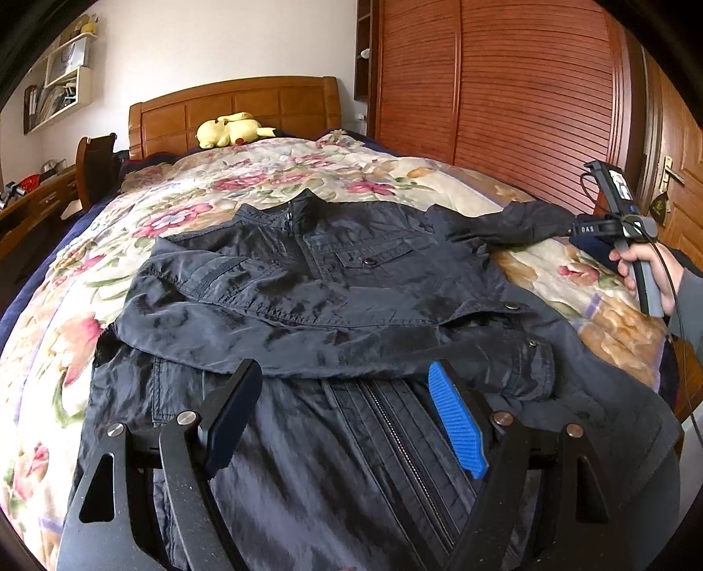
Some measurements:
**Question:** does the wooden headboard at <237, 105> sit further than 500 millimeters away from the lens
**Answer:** yes

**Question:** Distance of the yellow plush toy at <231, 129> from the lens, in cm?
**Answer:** Estimated at 109.3 centimeters.

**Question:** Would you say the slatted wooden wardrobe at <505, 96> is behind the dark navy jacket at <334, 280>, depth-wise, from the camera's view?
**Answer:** yes

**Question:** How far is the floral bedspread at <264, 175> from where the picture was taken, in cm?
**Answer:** I'd say 75.6 centimeters.

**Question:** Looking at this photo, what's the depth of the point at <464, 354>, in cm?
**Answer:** The camera is 18.1 centimeters from the point at <464, 354>.

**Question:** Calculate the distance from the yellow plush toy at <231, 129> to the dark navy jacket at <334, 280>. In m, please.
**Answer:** They're about 1.272 meters apart.

